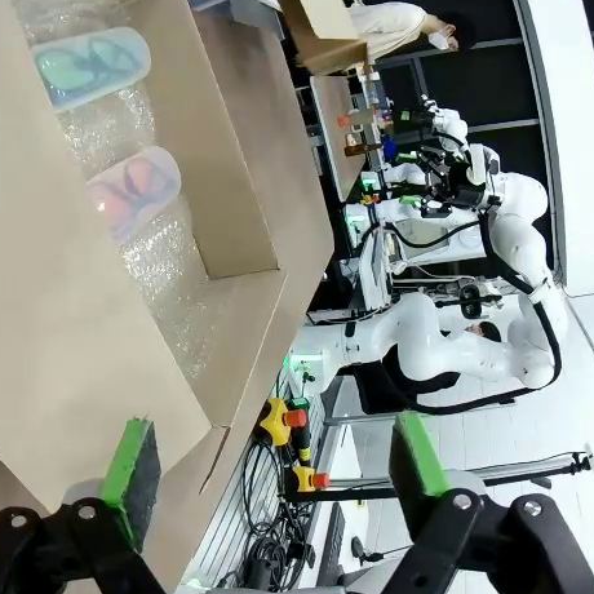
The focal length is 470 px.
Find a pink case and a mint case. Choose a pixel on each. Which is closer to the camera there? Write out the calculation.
Pink case: at (132, 189), depth ≈ 42.5 cm
Mint case: at (88, 65), depth ≈ 35.1 cm
Comparison: 35.1 < 42.5
Closer to the camera: mint case
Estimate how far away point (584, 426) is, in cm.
294.9
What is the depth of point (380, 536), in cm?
266.2
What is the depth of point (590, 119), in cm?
359.3
